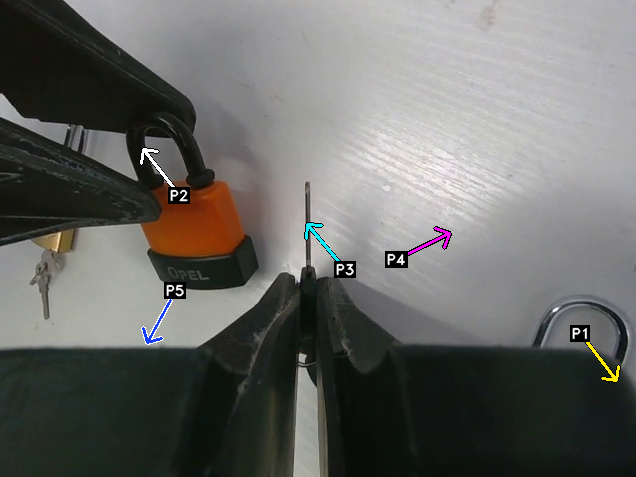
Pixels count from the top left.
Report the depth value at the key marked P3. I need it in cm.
about 16 cm
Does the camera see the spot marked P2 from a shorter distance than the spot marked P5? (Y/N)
Y
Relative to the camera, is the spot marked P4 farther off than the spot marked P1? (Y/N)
Y
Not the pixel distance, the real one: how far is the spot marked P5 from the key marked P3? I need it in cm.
about 12 cm
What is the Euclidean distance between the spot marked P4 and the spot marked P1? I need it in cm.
about 11 cm
